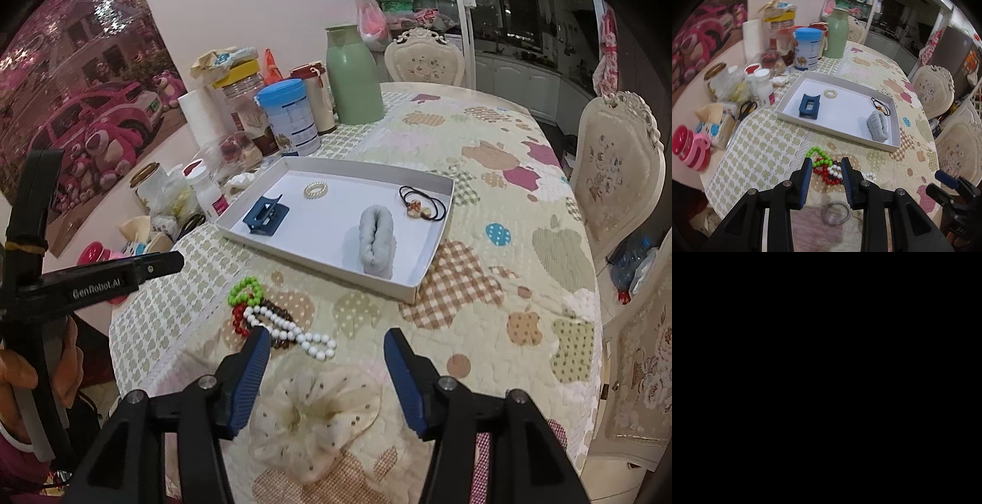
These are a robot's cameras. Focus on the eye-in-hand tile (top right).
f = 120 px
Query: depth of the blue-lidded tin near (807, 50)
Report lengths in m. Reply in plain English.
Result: From the viewpoint of this photo, the blue-lidded tin near (807, 50) is 0.36 m away.
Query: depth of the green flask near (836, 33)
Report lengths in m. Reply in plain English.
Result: From the viewpoint of this photo, the green flask near (836, 33) is 0.42 m away.
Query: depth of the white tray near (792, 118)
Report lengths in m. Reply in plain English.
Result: From the viewpoint of this photo, the white tray near (792, 118) is 0.28 m away.
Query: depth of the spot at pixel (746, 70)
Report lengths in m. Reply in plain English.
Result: From the viewpoint of this photo, the spot at pixel (746, 70) is 0.25 m away.
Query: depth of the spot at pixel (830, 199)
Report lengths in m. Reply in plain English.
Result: From the viewpoint of this photo, the spot at pixel (830, 199) is 0.22 m away.
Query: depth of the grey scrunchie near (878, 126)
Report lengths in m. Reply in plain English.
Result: From the viewpoint of this photo, the grey scrunchie near (878, 126) is 0.28 m away.
